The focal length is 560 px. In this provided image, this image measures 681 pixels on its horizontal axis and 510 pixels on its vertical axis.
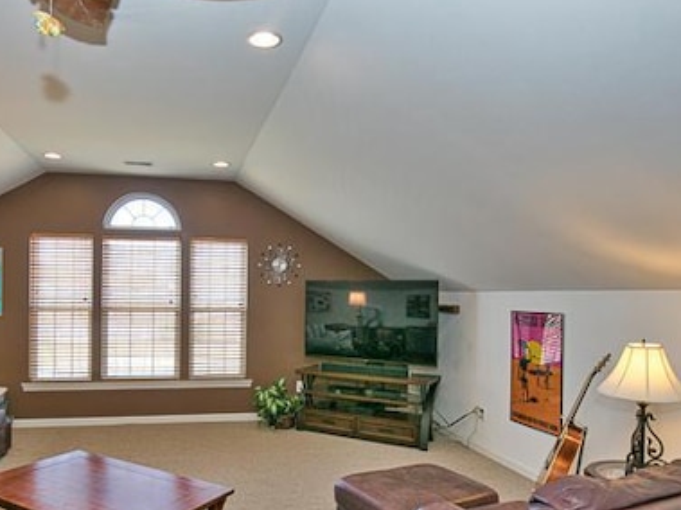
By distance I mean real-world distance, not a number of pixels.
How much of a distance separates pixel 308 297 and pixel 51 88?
12.0ft

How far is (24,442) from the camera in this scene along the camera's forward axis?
507cm

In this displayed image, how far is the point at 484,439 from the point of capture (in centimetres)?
546

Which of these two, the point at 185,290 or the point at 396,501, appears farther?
the point at 185,290

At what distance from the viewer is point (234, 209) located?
254 inches

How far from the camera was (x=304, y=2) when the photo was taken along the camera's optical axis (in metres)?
2.52

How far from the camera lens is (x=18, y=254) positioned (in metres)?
5.76

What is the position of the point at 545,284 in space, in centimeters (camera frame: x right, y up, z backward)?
(158, -25, -459)

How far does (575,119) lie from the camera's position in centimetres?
252

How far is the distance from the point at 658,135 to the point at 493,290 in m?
3.09

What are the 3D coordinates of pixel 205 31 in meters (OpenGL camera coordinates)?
(-0.67, 1.09, -2.74)

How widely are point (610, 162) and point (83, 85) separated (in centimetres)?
294

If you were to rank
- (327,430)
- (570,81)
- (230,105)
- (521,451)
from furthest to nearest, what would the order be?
(327,430) → (521,451) → (230,105) → (570,81)

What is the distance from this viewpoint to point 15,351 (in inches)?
224

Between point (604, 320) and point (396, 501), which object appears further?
point (604, 320)

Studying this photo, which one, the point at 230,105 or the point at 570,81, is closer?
the point at 570,81

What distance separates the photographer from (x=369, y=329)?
604cm

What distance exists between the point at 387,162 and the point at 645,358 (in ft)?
6.13

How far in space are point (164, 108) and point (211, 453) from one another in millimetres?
3111

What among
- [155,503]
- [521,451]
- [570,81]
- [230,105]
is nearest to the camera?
[570,81]

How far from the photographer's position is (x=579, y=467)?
4.01 metres

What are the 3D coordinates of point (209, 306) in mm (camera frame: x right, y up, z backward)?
(-1536, -602, -6348)

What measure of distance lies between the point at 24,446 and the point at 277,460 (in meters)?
2.46
